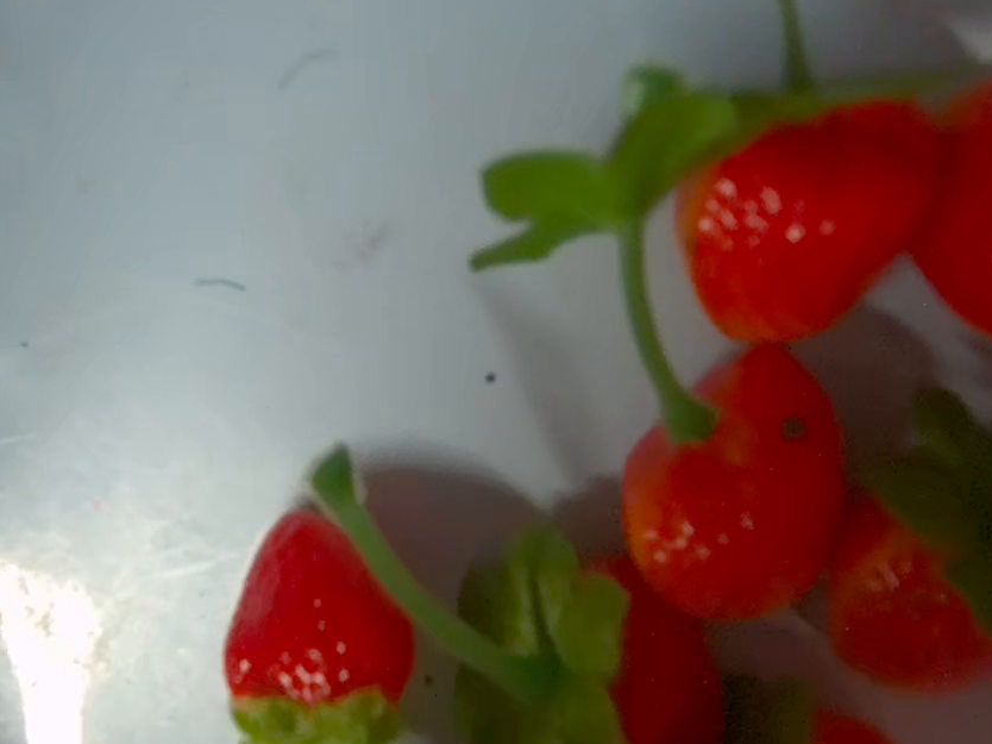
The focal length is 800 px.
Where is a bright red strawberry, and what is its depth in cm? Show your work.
Location: (802, 212)
Edges: (768, 131), (866, 292)
Size in pixels = sqrt((866 - 768)**2 + (292 - 131)**2) = 188 px
Actual size ~ 1.8 cm
Distance = focal length * actual size / size in pixels = 800 * 1.8 / 188 = 7.7 cm
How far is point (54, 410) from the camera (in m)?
0.104
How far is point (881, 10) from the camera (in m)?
0.084
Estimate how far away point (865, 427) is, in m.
0.089
